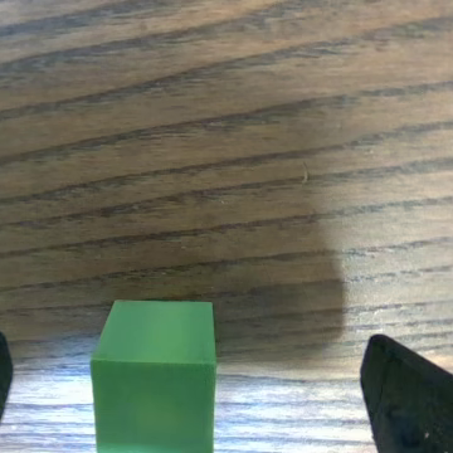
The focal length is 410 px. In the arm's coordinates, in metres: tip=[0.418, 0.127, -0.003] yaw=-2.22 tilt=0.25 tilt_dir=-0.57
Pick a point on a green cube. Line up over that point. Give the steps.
Green cube: at (154, 370)
Where the gripper would land: (180, 357)
Gap right in the image ≈ -0.005 m
Gap up in the image ≈ 0.005 m (as if seen from straight overhead; perspective puts the point's pixel below the landing spot)
Image right, in the arm's axes = (cos(yaw), sin(yaw)) = (cos(-2.22), sin(-2.22)) = (-0.605, -0.797)
Image up, in the arm's axes = (-sin(yaw), cos(yaw)) = (0.797, -0.605)
Move = gap right * image right + gap up * image up = -0.005 * (-0.605, -0.797) + 0.005 * (0.797, -0.605) = (0.007, 0.001) m
Target = tip + move = (0.418, 0.127) + (0.007, 0.001) = (0.425, 0.128) m
Distance to move = sqrt(0.007^2 + 0.001^2) = 0.007 m
Lined up already (within 0.02 m)? 0.007 < 0.02, so yes
